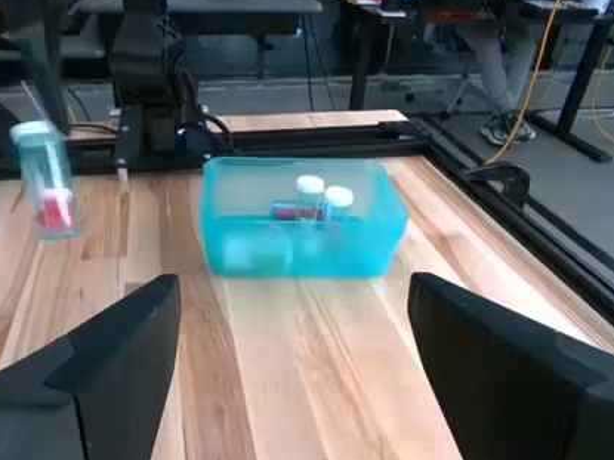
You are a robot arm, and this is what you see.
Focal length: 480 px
### which direction does the teal bin at pixel (261,247) need to be dragged to reach the bottle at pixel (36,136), right or left?
left

### In this gripper-camera shot, is the cap at pixel (339,195) positioned more than 17 cm from the fingertips, measured point to point?
yes

### Ignoring left and right, is the teal bin at pixel (261,247) up or down from the bottle in the picture?
down

### With respect to the cap at pixel (339,195), where is the bottle in depth from the camera: closer or farther?
closer

### Taking the bottle as the reference, is the teal bin at pixel (261,247) farther or closer from the camera's point of view?
farther

